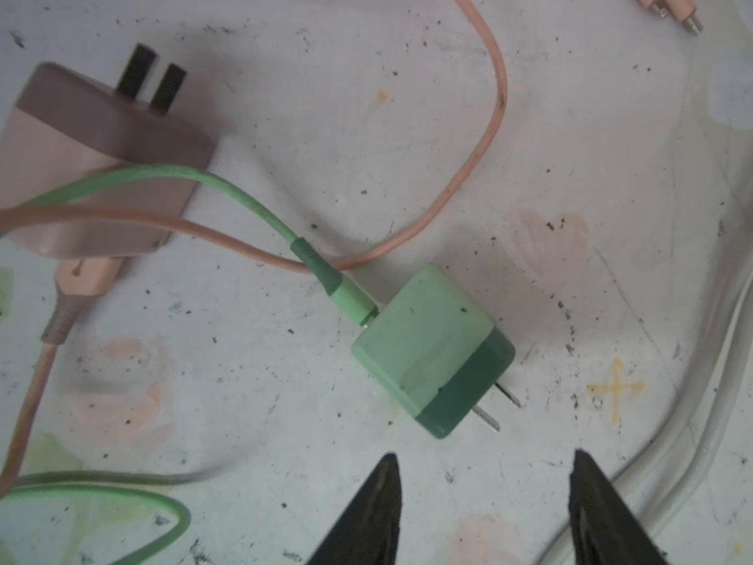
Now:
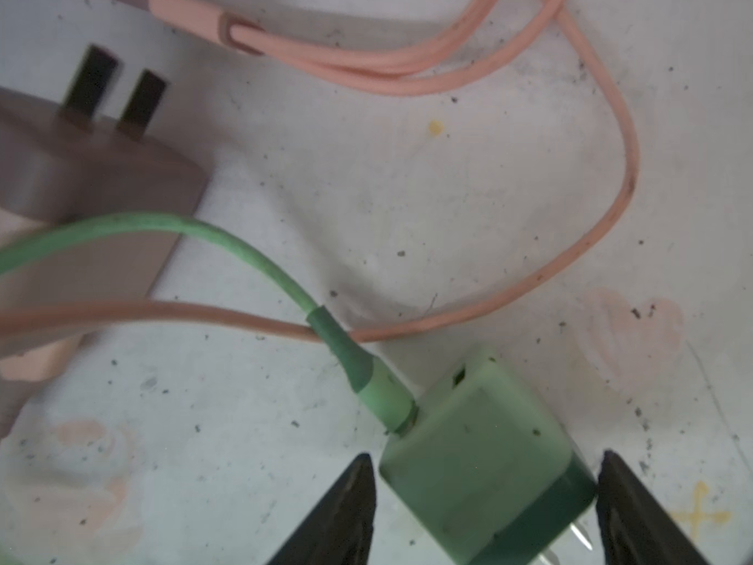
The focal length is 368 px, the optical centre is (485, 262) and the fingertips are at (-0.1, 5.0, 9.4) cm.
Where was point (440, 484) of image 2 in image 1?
[396, 353]
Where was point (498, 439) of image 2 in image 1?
[438, 312]
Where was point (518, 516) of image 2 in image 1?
[455, 373]
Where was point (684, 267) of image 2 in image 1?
[583, 187]
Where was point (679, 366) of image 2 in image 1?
[589, 265]
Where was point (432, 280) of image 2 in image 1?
[389, 211]
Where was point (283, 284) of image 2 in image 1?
[271, 222]
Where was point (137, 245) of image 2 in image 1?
[167, 186]
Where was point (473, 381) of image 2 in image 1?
[415, 277]
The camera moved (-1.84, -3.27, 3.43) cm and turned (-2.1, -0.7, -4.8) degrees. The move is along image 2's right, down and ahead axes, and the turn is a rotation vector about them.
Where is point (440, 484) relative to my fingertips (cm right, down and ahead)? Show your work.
Match in image 1: (396, 353)
Lens distortion: small
Corrected for the turn = (396, 353) rotated by (2.1, 0.7, 4.8) degrees = (395, 331)
Parallax in y = 331 - 484 = -153 px
Pixels from centre = 331 - 262 = 69 px
Depth = (focal length × move down - pixels from centre × move ahead) / parallax = (368 × (-3.27) - 69 × 3.43) / (-153) = (-1203.36 - 236.67) / (-153) = -1440.03 / (-153) = 9.4 cm
Right of the camera ≈ -1.2 cm
Down from the camera ≈ 5.3 cm
Offset = (right, down, depth) - fingertips = (-1.2, 5.3, 9.4) - (-0.1, 5.0, 9.4) = (-1.1, 0.3, 0.0) cm
Between the fingers? yes
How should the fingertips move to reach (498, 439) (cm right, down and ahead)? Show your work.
Match in image 1: (438, 312)
Lens distortion: small
Corrected for the turn = (438, 312) rotated by (2.1, 0.7, 4.8) degrees = (439, 294)
Parallax in y = 294 - 439 = -145 px
Pixels from centre = 294 - 262 = 32 px
Depth = (focal length × move down - pixels from centre × move ahead) / parallax = (368 × (-3.27) - 32 × 3.43) / (-145) = (-1203.36 - 109.76) / (-145) = -1313.12 / (-145) = 9.1 cm
Right of the camera ≈ 0.3 cm
Down from the camera ≈ 4.0 cm
Offset = (right, down, depth) - fingertips = (0.3, 4.0, 9.1) - (-0.1, 5.0, 9.4) = (0.4, -1.0, -0.3) cm
Between the fingers? maybe
